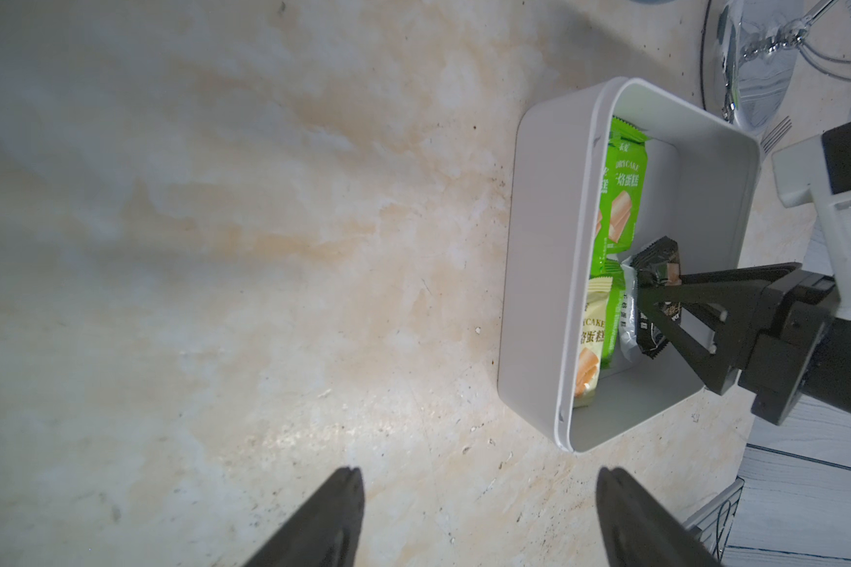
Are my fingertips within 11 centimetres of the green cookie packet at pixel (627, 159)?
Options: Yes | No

No

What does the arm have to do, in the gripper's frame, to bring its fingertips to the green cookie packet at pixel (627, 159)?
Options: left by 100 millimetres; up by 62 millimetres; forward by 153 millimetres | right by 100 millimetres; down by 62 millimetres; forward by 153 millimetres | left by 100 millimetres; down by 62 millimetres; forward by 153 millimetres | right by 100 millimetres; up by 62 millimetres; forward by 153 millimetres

right by 100 millimetres; up by 62 millimetres; forward by 153 millimetres

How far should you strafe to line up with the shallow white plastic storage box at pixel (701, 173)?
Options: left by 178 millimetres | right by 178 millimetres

right by 178 millimetres

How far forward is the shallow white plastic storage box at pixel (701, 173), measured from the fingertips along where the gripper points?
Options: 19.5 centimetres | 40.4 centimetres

19.5 centimetres

